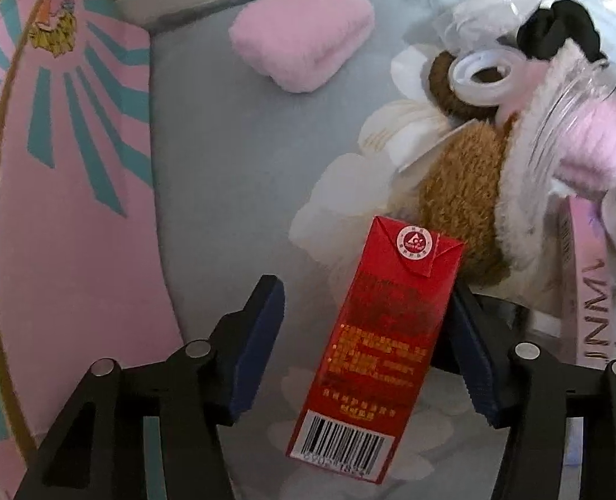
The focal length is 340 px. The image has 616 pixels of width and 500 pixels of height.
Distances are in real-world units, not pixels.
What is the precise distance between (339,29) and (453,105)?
0.076 meters

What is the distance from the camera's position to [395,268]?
0.103 meters

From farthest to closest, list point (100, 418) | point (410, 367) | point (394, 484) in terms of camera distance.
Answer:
point (394, 484)
point (410, 367)
point (100, 418)

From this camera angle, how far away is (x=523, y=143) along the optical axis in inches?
4.60

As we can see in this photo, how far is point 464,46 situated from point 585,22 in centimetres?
8.2

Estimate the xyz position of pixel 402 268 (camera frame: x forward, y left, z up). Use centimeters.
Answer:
(10.2, -2.8, -0.6)

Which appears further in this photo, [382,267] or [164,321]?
[164,321]

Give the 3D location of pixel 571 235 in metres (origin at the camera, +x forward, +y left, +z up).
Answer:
(0.130, -0.124, 0.004)

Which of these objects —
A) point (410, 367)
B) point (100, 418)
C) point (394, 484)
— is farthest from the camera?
point (394, 484)

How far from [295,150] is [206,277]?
8.4cm

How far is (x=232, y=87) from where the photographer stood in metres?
0.203

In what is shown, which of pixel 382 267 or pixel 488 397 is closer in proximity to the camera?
pixel 488 397

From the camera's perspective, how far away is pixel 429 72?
7.11 inches

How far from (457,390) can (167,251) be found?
0.167 metres

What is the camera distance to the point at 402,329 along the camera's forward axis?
0.100 m

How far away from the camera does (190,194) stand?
191mm

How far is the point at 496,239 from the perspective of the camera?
0.122 meters

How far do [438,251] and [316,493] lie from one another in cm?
13.0

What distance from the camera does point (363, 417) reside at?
98 mm

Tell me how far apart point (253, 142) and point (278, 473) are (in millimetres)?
178

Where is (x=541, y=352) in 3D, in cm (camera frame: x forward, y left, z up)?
(6.8, -5.6, -2.7)

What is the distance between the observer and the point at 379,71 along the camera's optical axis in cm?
18.6

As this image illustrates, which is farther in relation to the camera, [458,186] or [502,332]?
[458,186]
